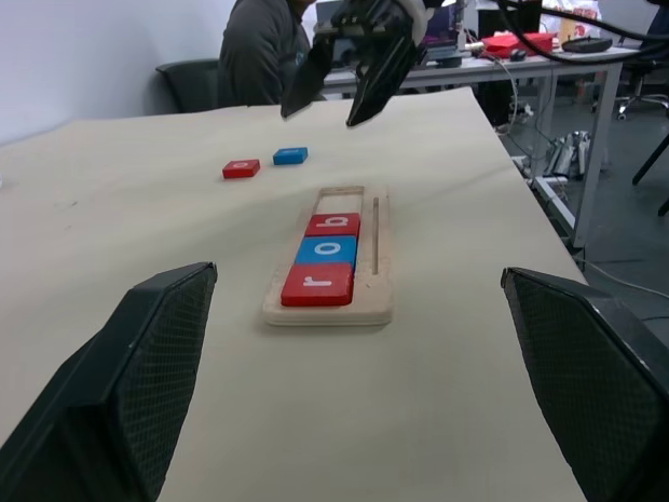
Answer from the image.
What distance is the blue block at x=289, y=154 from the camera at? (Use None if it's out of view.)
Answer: 43.2 cm
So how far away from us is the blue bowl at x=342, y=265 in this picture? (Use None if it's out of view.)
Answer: None
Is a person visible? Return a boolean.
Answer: true
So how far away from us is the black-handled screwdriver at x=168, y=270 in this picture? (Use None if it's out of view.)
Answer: None
